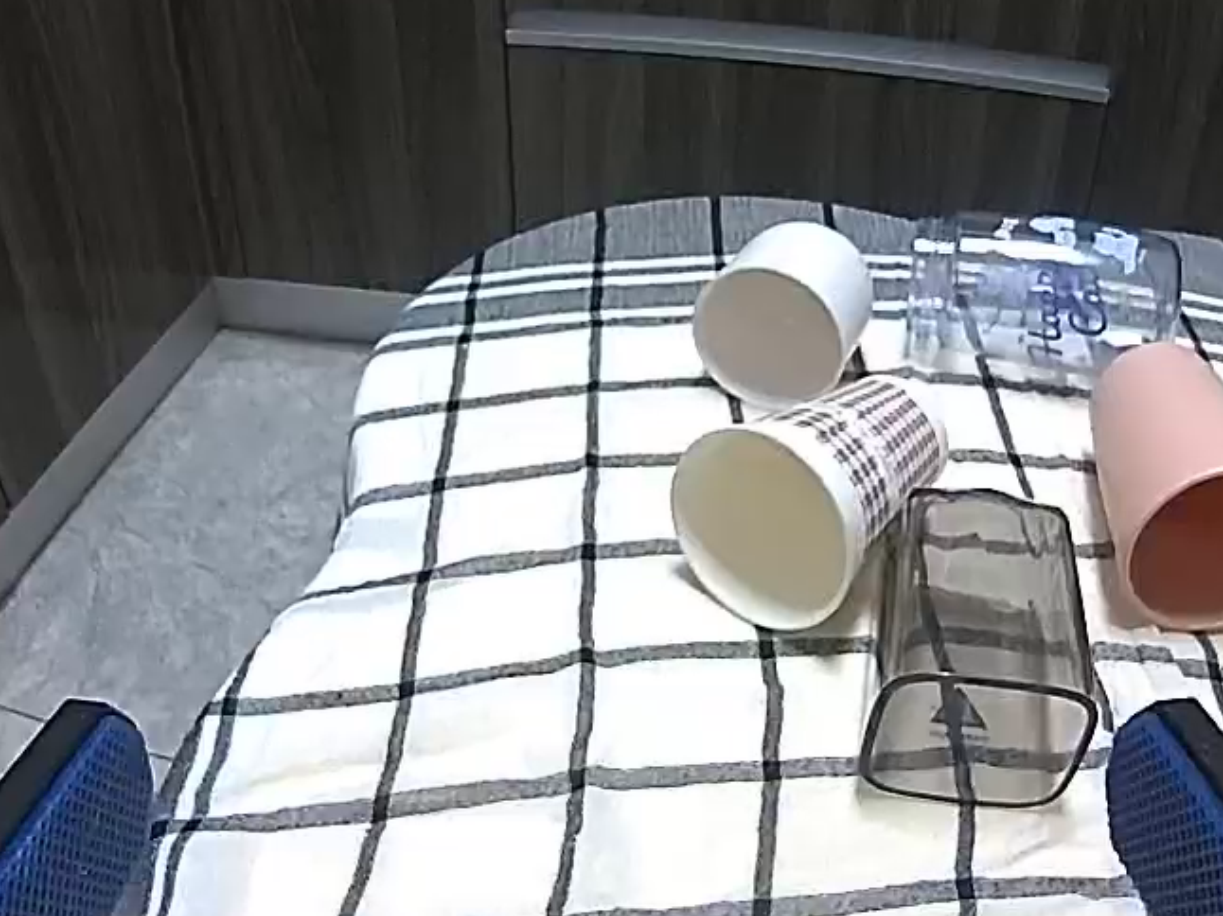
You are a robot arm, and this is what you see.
Query: If the plain white cup at (784,320) is tapped gently on its left side as the camera sees it, so it shifts a bit, are the pink cup at (1172,415) and the plain white cup at (784,320) further apart or closer together afterwards?
A) further apart
B) closer together
Result: B)
Query: Which way, left or right in the camera view, would the plain white cup at (784,320) need to slide to close the horizontal gap with the pink cup at (1172,415)?
A) right
B) left
Result: A)
